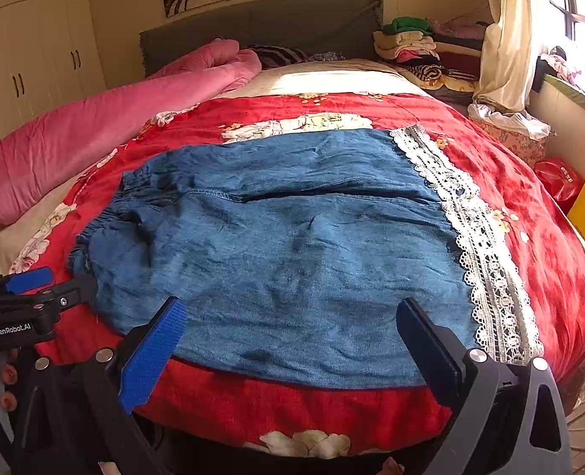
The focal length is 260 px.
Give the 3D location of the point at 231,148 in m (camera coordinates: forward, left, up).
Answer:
(0.407, 0.102, 0.148)

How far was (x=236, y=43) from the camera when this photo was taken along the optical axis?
4.364 ft

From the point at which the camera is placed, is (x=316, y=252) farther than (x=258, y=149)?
No

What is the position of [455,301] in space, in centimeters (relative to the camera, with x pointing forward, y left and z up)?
(18.0, -13.4, -5.4)

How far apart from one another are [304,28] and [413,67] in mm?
933

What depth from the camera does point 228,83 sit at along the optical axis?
0.946m

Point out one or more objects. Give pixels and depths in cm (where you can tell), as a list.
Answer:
- pink quilt (104,119): 55.9 cm
- red bag (559,183)

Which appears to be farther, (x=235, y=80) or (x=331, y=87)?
(x=235, y=80)

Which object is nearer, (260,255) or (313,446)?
(313,446)

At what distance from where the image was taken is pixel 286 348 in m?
0.175

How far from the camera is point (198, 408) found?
16.7 cm

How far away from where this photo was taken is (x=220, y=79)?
0.898 meters

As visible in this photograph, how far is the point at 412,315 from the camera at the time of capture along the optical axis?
94mm

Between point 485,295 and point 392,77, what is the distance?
3.734 ft

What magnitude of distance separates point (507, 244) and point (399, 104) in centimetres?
50.6

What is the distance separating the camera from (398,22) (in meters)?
1.210

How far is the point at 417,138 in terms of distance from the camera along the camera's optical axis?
38.9 cm

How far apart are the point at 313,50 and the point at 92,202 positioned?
6.457 ft
